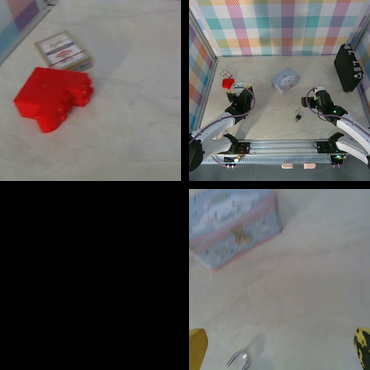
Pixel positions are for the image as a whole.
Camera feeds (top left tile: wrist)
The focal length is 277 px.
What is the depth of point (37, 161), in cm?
30.5
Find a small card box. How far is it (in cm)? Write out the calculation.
Location: (64, 50)
Edge pixels: (47, 65), (78, 45)
Apparent size = √((78 - 47)² + (65 - 45)²) = 37 px
Real size ≈ 5.7 cm
Depth = focal length × real size / apparent size = 277 × 5.7 / 37 = 42.7 cm
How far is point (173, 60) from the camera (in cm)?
39.2
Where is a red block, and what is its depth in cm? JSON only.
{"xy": [51, 98], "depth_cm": 32.5}
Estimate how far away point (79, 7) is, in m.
0.53
